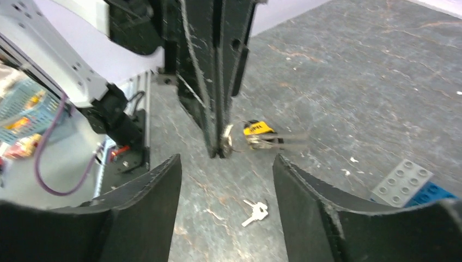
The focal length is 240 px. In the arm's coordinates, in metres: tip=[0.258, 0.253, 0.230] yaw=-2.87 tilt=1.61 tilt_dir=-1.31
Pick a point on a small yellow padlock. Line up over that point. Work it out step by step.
Small yellow padlock: at (257, 128)
Spot straight below the gripper: (278, 252)
Error right in the picture ≈ -0.009 m
Error up in the picture ≈ 0.201 m
Picture right, in the arm's axes = (cos(yaw), sin(yaw)) = (cos(-2.87), sin(-2.87)) = (-0.963, -0.268)
Picture up, in the arm's axes = (-sin(yaw), cos(yaw)) = (0.268, -0.963)
Move = error right × picture right + error up × picture up = -0.009 × (-0.963, -0.268) + 0.201 × (0.268, -0.963) = (0.063, -0.191) m
Target = tip + move = (0.258, 0.253) + (0.063, -0.191) = (0.321, 0.062) m
Distance to move = √(0.063² + (-0.191)²) = 0.201 m
Lined up to begin with (within 0.02 m)? 0.201 ≥ 0.02, so no
